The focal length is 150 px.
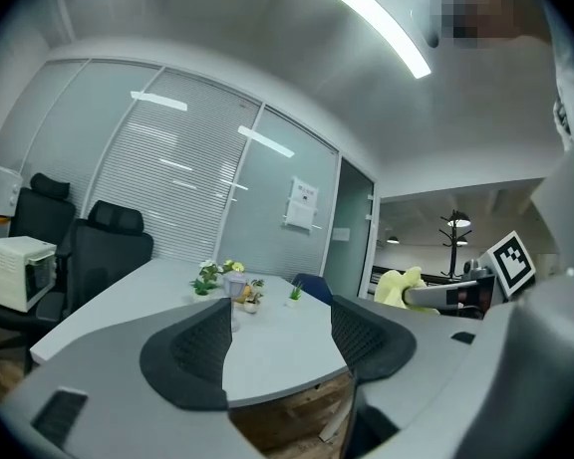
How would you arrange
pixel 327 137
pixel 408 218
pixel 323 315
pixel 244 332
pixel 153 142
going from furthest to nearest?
pixel 408 218
pixel 327 137
pixel 153 142
pixel 323 315
pixel 244 332

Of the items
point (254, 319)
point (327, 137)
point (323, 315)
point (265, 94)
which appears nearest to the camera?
point (254, 319)

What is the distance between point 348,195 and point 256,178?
183.8cm

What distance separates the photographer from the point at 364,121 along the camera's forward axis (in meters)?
2.058

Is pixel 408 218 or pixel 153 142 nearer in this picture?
pixel 153 142

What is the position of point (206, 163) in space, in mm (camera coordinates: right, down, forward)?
(-646, -527, 1057)

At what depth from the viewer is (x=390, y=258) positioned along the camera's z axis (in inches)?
111.88

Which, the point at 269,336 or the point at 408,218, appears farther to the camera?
the point at 408,218

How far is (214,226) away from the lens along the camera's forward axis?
1100 millimetres

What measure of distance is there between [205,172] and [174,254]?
0.671 meters

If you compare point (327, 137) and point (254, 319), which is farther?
point (327, 137)

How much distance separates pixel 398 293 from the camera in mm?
184

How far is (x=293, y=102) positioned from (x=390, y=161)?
76.44 inches

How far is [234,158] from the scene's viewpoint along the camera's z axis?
1173 millimetres

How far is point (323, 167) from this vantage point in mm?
1666

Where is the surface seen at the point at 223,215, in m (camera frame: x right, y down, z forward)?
(-0.499, -0.108, 1.126)

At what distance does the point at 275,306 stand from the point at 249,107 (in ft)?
5.702

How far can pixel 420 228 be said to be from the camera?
2470mm

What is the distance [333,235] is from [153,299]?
8.156 feet

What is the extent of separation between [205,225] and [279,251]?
676 millimetres

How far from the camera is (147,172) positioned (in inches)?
32.62

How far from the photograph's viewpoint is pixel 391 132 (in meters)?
2.113

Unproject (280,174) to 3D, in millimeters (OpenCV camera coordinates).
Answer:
(-62, -530, 1390)
